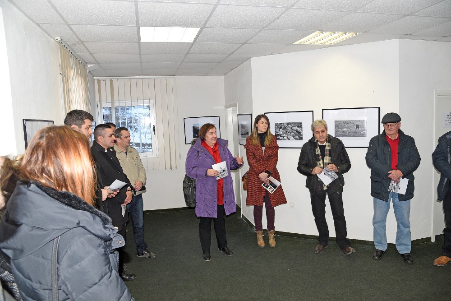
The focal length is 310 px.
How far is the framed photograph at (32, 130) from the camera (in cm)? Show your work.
Opposite edges: (23, 124), (53, 124)
Physical size ~ 26.4 cm
Size in pixels = 53 - 23 = 30 px
Depth = focal length * physical size / size in pixels = 310 * 26.4 / 30 = 272.8 cm
